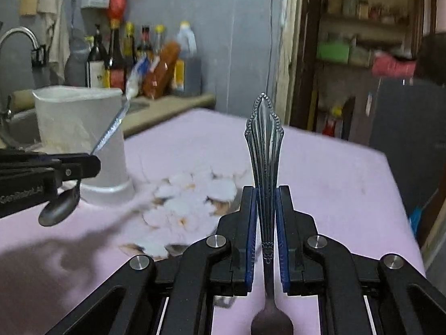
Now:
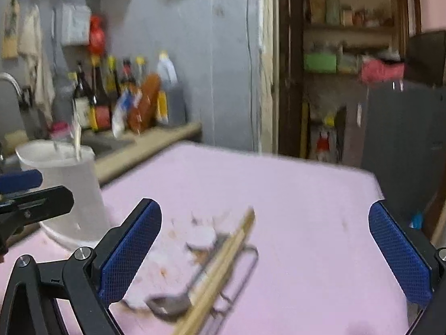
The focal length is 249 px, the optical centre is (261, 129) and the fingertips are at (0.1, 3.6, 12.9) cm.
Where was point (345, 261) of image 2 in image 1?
[366, 221]
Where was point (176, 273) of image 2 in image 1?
[196, 222]
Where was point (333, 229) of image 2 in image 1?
[353, 192]
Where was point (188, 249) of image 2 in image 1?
[208, 200]
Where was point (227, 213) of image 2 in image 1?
[247, 170]
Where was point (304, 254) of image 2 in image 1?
[326, 212]
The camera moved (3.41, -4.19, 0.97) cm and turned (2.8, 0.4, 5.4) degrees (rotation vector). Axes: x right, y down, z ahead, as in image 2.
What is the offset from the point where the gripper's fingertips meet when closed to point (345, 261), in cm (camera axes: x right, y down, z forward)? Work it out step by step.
In image 1: (366, 221)
Lens distortion: too large to triangulate
Depth by eye ≈ 24.5 cm
Right of the camera ≈ 9.6 cm
Down from the camera ≈ 15.2 cm
Offset = (right, down, depth) - fingertips = (9.6, 15.2, 24.5) - (0.1, 3.6, 12.9) = (9.5, 11.6, 11.6) cm
Between the fingers? no
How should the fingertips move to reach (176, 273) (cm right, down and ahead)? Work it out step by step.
In image 1: (196, 222)
Lens distortion: too large to triangulate
Depth by eye ≈ 23.0 cm
Right of the camera ≈ -9.4 cm
Down from the camera ≈ 15.9 cm
Offset = (right, down, depth) - fingertips = (-9.4, 15.9, 23.0) - (0.1, 3.6, 12.9) = (-9.5, 12.3, 10.1) cm
Between the fingers? no
